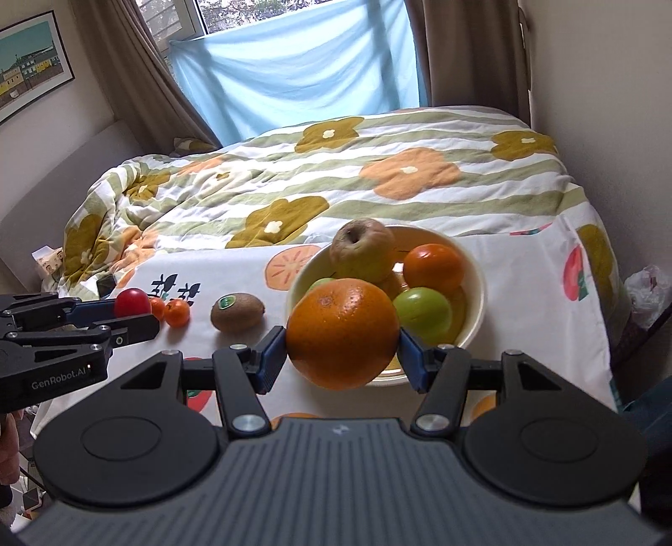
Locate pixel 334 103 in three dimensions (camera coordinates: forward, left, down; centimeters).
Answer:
(149.5, 2.1, -81.1)

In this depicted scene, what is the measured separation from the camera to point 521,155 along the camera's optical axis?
0.771 metres

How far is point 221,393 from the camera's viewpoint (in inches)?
2.72

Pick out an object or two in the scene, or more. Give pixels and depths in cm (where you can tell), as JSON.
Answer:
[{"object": "red fruit", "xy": [132, 302]}, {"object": "bowl", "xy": [478, 289], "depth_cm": 27.8}, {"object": "kiwi", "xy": [237, 313], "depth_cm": 33.2}]

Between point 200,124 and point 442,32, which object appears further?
point 200,124

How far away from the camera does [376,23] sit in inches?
46.52

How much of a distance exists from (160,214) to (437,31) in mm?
1379

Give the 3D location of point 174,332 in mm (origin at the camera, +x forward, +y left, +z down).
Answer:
(374, 223, 100)

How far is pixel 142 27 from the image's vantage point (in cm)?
107.4

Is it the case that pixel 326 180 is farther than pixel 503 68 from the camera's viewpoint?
No

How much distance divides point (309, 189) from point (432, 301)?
70.8cm

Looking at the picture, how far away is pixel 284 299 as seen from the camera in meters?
0.373

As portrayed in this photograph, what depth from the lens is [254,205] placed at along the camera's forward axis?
3.155 feet

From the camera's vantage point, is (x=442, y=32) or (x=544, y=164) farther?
(x=442, y=32)

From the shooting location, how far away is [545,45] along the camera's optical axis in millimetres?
784

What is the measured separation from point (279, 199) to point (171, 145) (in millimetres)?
1264

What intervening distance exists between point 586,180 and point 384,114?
823mm

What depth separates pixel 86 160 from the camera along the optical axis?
3.769 ft
